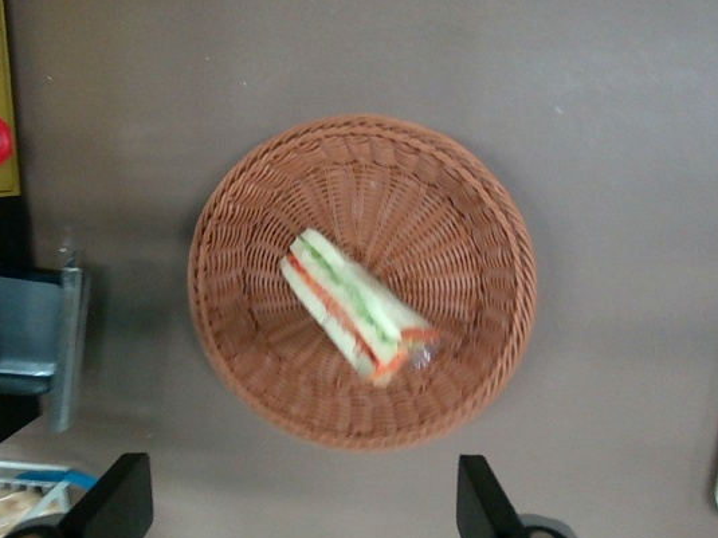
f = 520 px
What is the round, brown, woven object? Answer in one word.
Basket
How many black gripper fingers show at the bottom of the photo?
Two fingers
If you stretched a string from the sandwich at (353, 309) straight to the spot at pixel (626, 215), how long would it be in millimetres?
253
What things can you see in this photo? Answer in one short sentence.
A wrapped sandwich in a round wicker basket on a grey surface, with black gripper fingers at the bottom and parts of other objects along the left edge.
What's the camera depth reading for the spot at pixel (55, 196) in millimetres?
500
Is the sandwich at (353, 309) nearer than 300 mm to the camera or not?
nope
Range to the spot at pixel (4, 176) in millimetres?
460
